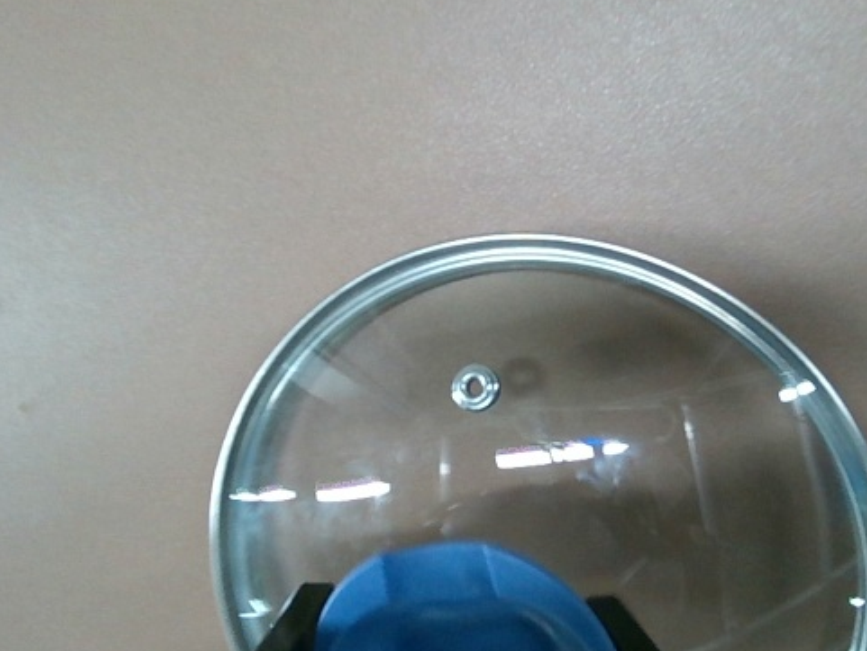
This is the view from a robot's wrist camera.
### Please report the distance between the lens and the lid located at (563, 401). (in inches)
I'd estimate 7.7 inches.

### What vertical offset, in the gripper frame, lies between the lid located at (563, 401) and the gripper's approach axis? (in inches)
1.8 inches up in the tool frame.

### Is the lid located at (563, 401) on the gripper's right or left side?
Right, that's it.

